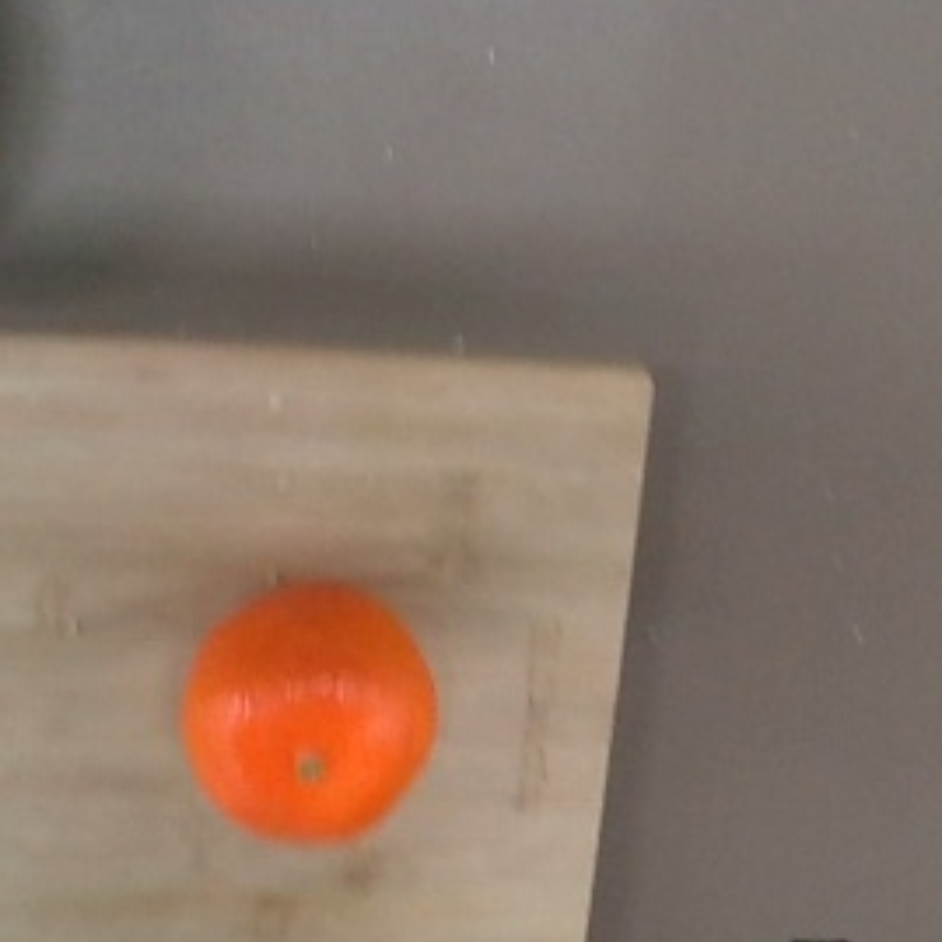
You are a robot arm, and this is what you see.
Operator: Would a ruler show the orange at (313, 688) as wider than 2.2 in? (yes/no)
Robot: Yes.
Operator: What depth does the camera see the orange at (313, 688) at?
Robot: About 371 mm from the camera.
